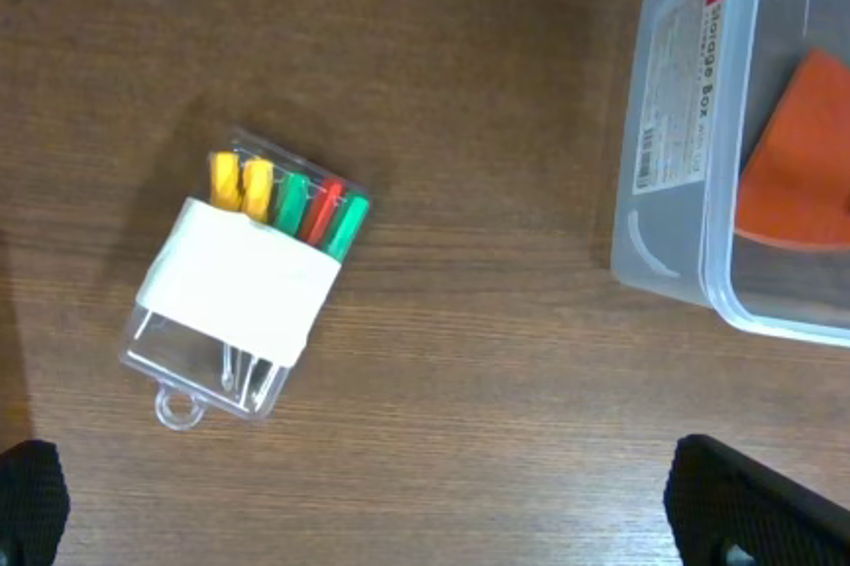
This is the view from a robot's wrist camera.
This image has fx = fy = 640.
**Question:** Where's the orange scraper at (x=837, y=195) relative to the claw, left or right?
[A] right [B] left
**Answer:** A

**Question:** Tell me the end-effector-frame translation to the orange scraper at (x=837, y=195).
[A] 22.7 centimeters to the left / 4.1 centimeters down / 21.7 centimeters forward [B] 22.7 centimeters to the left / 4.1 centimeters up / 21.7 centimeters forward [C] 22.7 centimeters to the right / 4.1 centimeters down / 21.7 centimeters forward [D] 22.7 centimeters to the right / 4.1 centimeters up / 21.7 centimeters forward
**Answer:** C

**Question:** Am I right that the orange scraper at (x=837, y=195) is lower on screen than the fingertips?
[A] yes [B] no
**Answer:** B

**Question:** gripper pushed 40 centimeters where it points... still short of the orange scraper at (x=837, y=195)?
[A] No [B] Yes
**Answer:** A

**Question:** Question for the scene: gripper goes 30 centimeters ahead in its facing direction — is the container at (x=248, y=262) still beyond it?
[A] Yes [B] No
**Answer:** B

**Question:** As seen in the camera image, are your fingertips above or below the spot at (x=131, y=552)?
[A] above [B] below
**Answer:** A

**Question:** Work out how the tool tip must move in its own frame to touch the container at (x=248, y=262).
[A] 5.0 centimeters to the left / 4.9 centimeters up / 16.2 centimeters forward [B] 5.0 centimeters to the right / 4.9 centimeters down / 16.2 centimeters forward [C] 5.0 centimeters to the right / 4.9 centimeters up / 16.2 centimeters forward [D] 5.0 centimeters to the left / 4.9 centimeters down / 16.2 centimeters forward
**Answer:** D

